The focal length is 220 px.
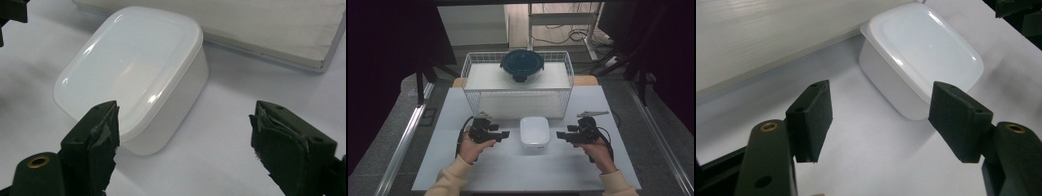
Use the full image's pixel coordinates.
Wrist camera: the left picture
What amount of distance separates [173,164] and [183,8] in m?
0.187

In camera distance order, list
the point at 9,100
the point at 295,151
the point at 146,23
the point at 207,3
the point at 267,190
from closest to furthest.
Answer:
the point at 295,151 < the point at 267,190 < the point at 146,23 < the point at 207,3 < the point at 9,100

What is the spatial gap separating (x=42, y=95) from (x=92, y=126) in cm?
27.1

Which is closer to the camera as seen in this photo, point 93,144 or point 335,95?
point 93,144

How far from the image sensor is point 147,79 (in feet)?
0.556

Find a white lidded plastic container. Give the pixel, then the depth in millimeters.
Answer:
(131, 78), 176 millimeters

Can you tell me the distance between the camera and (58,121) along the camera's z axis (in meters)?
0.268

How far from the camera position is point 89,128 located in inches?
3.12

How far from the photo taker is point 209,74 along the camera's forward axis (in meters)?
0.230

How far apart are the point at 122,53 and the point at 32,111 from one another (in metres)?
0.188

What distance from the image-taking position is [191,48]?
17.3cm

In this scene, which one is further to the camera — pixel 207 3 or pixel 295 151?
pixel 207 3

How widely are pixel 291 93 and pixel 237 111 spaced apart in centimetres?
4.8

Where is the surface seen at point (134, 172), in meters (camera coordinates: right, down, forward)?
(-0.037, 0.070, 0.203)

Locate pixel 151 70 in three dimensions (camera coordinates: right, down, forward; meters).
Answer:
(-0.017, -0.021, 0.173)

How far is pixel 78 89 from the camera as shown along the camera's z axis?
0.619ft

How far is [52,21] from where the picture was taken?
1.302ft

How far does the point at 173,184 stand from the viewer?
7.33 inches
